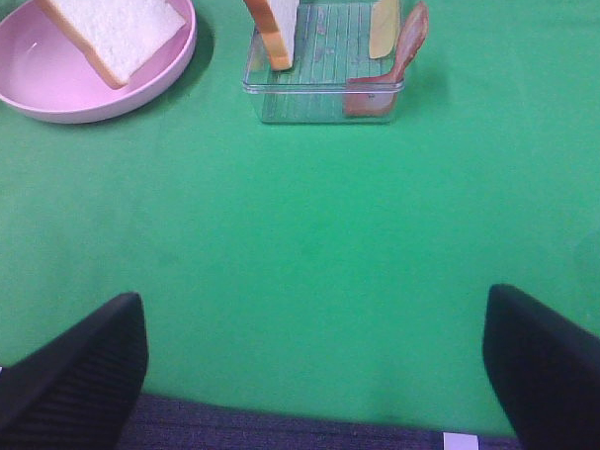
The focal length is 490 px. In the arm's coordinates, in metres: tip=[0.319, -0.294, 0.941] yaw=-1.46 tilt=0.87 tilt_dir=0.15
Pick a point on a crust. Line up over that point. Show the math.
Crust: at (274, 48)
Where the gripper would land: (316, 411)
Offset right in the image: about -0.036 m
Offset up in the image: about 0.303 m
Image right, in the arm's axes = (cos(yaw), sin(yaw)) = (cos(-1.46), sin(-1.46)) = (0.111, -0.994)
Image up, in the arm's axes = (-sin(yaw), cos(yaw)) = (0.994, 0.111)
Move = offset right * image right + offset up * image up = -0.036 * (0.111, -0.994) + 0.303 * (0.994, 0.111) = (0.297, 0.069) m
Goal = tip + move = (0.319, -0.294) + (0.297, 0.069) = (0.616, -0.225) m
Distance to move = sqrt(0.297^2 + 0.069^2) = 0.305 m
Lined up to begin with (within 0.02 m)? 0.305 >= 0.02, so no
